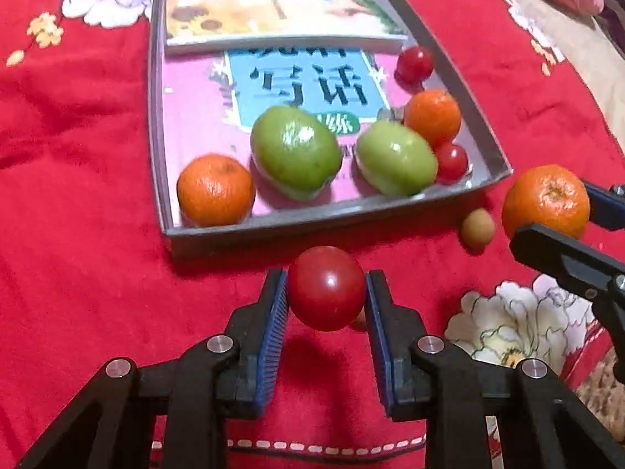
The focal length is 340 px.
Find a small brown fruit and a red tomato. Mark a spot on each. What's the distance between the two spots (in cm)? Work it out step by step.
Small brown fruit: at (477, 227), depth ≈ 21.5 cm
Red tomato: at (327, 295), depth ≈ 10.3 cm
Offset across the image ≈ 10.1 cm
Depth offset = 21.5 − 10.3 = 11.2 cm
Straight-line distance = √(offset across the image² + depth offset²) = √(10.1² + 11.2²) = 15.1 cm
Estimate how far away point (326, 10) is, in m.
0.272
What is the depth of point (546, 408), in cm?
5.1
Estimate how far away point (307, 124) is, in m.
0.174
